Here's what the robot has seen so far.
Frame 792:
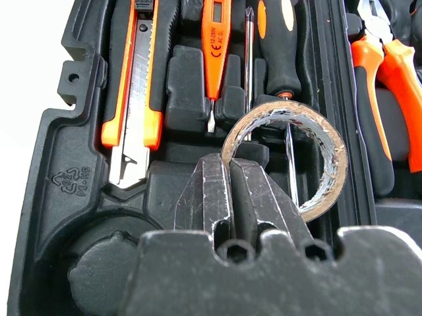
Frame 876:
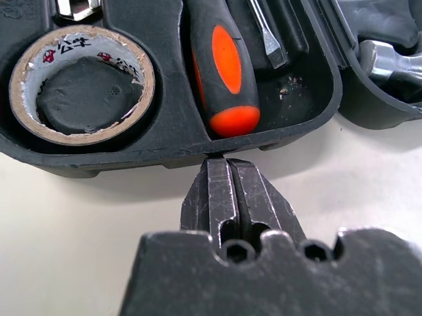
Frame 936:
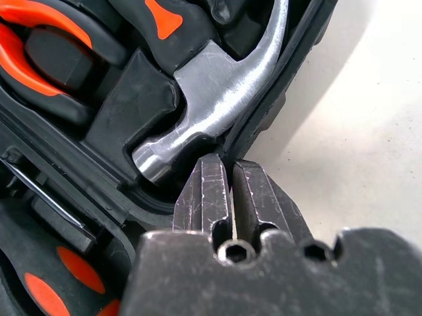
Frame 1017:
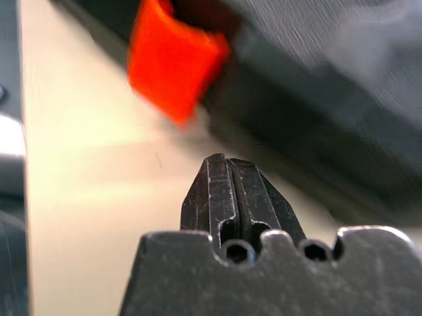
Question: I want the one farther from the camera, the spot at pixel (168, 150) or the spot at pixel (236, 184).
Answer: the spot at pixel (168, 150)

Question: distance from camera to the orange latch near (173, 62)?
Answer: roughly 9.2 cm

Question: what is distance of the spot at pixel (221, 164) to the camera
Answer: roughly 7.9 cm

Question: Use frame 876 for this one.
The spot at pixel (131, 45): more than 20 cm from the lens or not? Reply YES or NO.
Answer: NO

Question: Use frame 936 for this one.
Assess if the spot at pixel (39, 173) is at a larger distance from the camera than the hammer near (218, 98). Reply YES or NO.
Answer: YES

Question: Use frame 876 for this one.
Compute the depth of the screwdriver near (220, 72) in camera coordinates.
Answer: roughly 11.4 cm

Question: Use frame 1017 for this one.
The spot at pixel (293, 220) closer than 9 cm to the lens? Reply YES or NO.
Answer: YES

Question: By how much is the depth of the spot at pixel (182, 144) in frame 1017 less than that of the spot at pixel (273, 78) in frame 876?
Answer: 2.0 cm

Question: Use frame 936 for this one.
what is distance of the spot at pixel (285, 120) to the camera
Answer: roughly 14.0 cm

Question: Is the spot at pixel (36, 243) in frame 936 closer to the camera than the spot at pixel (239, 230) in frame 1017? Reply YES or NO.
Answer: NO

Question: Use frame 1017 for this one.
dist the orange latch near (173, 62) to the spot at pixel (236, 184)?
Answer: roughly 5.0 cm

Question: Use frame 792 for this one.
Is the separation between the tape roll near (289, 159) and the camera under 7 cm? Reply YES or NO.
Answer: NO

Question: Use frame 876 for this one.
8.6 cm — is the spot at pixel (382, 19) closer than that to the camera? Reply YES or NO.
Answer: NO

